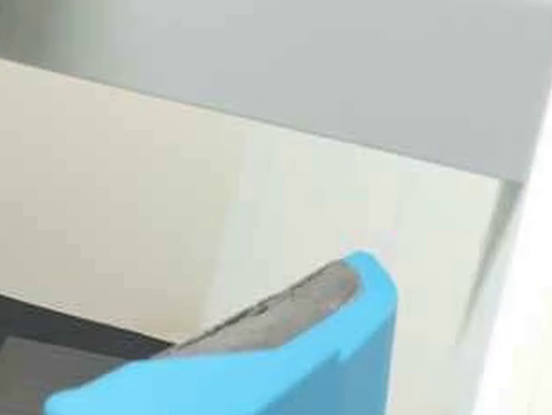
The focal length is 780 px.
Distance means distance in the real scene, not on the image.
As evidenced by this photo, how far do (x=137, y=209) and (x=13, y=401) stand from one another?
15.83 inches

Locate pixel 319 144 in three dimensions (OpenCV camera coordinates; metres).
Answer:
(0.022, -0.032, 0.395)

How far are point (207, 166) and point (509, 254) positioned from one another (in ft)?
2.67

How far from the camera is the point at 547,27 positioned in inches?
6.58

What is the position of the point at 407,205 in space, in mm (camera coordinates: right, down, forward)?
(54, -1, 323)

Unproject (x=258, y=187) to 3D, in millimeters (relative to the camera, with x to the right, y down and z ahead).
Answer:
(-11, -12, 456)

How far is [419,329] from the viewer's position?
30.7 cm

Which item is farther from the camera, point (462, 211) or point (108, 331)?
point (108, 331)

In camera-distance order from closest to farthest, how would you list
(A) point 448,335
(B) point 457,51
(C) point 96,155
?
(B) point 457,51, (A) point 448,335, (C) point 96,155

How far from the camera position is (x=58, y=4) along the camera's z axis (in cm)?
17.5

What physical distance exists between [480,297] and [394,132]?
0.04 metres

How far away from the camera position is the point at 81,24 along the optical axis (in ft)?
0.57

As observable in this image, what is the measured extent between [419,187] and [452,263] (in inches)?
1.48

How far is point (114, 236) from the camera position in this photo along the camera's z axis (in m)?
1.01

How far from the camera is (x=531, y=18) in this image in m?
0.17

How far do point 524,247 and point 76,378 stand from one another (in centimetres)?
56.6

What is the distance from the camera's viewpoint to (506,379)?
0.17 m

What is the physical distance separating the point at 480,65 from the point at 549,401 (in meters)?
0.07

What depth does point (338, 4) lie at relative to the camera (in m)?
0.17

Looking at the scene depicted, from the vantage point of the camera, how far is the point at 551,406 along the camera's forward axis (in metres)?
0.17

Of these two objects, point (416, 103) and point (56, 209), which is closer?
point (416, 103)

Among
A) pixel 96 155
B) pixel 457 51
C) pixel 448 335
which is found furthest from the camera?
pixel 96 155

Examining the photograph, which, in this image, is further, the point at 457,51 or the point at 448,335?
the point at 448,335
